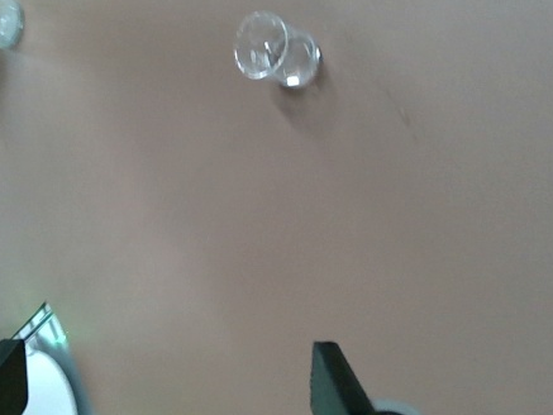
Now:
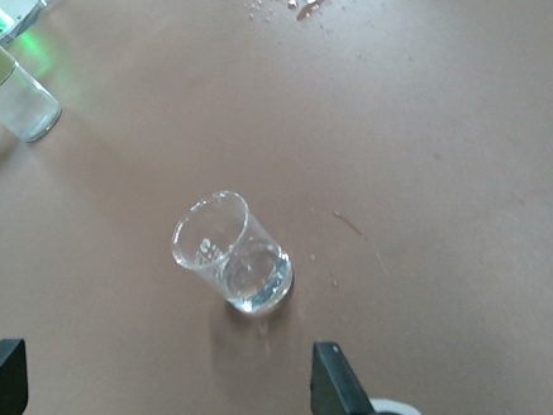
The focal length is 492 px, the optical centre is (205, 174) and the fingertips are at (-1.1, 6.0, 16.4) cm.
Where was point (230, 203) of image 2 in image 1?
[263, 19]
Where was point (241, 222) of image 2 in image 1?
[272, 28]
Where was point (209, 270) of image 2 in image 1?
[275, 70]
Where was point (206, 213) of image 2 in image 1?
[248, 33]
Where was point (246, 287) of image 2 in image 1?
[291, 68]
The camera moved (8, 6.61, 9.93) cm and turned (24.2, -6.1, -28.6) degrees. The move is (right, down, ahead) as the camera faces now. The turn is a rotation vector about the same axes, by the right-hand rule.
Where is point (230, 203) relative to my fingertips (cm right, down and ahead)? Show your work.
In image 1: (263, 19)
Lens distortion: small
Without the rotation = (263, 19) rotated by (-24.2, 6.1, 28.6) degrees = (329, 282)
Shift in x = 329 - 230 = 99 px
Pixels from centre = 329 - 205 = 124 px
Depth = (focal length × move right - pixels from centre × move ahead) / shift = (492 × 8 - 124 × 9.93) / 99 = (3936 - 1231.32) / 99 = 2704.68 / 99 = 27.3 cm
Right of the camera = (x - centre x) × depth / focal length = (230 - 205) × 27.3 / 492 = 1.4 cm
Down from the camera = (y - centre y) × depth / focal length = (203 - 174) × 27.3 / 492 = 1.6 cm
From the fingertips = (right, down, depth) - fingertips = (1.4, 1.6, 27.3) - (-1.1, 6.0, 16.4) = (2.5, -4.4, 10.9) cm
Is that point where the fingertips would close? no
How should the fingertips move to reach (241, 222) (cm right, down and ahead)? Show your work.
In image 1: (272, 28)
Lens distortion: small
Without the rotation = (272, 28) rotated by (-24.2, 6.1, 28.6) degrees = (334, 294)
Shift in x = 334 - 241 = 93 px
Pixels from centre = 334 - 205 = 129 px
Depth = (focal length × move right - pixels from centre × move ahead) / shift = (492 × 8 - 129 × 9.93) / 93 = (3936 - 1280.97) / 93 = 2655.03 / 93 = 28.5 cm
Right of the camera = (x - centre x) × depth / focal length = (241 - 205) × 28.5 / 492 = 2.1 cm
Down from the camera = (y - centre y) × depth / focal length = (222 - 174) × 28.5 / 492 = 2.8 cm
From the fingertips = (right, down, depth) - fingertips = (2.1, 2.8, 28.5) - (-1.1, 6.0, 16.4) = (3.2, -3.2, 12.1) cm
Is that point where the fingertips would close? no
